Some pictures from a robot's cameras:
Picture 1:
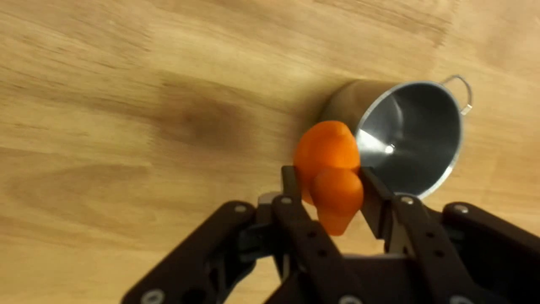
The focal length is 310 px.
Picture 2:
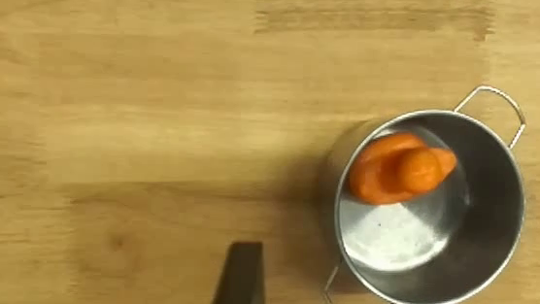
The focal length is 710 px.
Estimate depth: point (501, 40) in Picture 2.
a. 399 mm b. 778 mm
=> a
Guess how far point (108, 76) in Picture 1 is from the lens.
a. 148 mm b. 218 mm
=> b
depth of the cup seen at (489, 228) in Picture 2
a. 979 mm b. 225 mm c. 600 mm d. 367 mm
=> d
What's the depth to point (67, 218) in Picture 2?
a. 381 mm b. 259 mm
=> a
